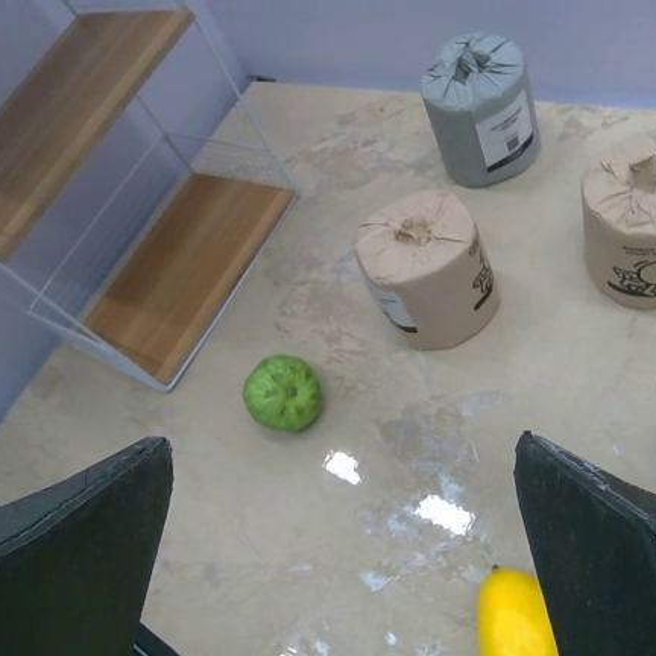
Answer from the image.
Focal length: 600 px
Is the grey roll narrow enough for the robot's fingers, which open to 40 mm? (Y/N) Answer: N
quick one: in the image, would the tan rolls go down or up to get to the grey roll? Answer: up
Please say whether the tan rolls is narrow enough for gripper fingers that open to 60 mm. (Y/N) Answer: N
